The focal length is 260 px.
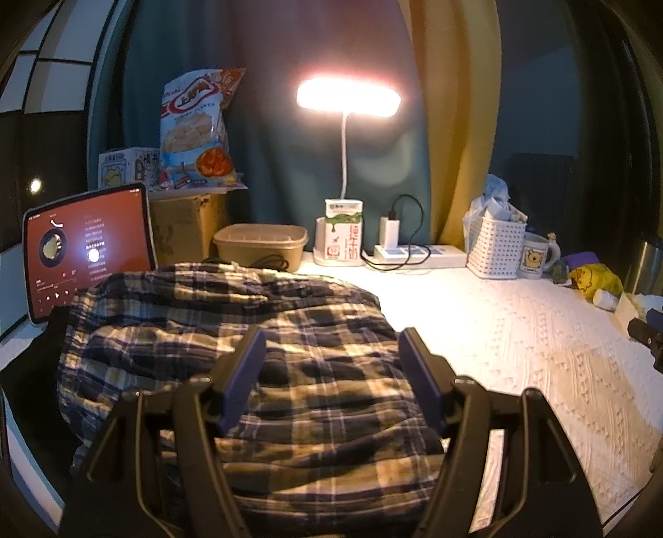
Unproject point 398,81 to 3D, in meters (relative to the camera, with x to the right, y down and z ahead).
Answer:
(0.114, -0.315, 0.328)

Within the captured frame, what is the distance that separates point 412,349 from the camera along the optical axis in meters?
0.10

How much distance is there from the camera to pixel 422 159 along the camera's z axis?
0.41 m

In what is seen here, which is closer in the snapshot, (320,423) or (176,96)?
(320,423)

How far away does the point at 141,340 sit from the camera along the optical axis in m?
0.14

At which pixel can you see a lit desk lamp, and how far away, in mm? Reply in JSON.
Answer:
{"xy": [347, 97], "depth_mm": 320}

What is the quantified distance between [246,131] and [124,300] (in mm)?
423

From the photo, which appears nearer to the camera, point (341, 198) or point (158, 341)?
point (158, 341)

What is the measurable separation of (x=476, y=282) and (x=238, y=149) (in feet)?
1.76

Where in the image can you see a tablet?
(87, 248)

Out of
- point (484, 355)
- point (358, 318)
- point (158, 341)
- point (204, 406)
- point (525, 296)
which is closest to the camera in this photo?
point (204, 406)

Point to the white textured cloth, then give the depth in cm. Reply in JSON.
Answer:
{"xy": [517, 331], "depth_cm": 26.9}

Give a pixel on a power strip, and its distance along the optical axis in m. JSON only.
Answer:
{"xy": [418, 253], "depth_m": 0.472}

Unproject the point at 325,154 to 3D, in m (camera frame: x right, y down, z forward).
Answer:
(-0.007, -0.213, 0.436)

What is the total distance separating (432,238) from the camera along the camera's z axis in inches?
20.42

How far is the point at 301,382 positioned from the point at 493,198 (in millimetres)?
431

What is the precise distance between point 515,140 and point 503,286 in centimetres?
40.4

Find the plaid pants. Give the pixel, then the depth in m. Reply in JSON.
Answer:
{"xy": [232, 331], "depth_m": 0.178}

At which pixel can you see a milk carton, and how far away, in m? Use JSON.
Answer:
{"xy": [342, 232], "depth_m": 0.447}

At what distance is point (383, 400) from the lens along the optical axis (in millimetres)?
126

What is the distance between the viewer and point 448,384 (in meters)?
0.07

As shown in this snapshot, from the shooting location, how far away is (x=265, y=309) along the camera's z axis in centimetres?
20.8

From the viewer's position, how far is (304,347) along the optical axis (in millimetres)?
170
